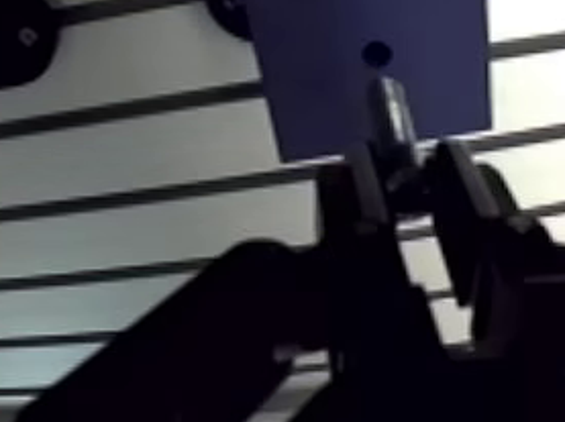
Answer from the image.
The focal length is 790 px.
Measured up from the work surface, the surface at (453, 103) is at 3 in.
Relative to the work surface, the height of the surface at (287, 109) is 3 in.
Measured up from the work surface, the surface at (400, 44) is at 3 in.
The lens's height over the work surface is 11 in.
